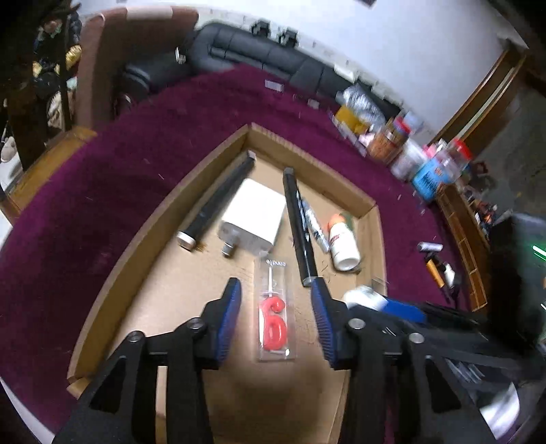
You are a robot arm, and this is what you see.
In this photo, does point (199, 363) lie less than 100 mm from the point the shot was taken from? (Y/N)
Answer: Y
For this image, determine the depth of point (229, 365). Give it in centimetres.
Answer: 12.2 cm
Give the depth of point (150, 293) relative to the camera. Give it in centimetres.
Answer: 12.5 cm
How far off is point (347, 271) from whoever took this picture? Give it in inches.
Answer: 8.7 in
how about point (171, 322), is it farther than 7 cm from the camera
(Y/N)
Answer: Y
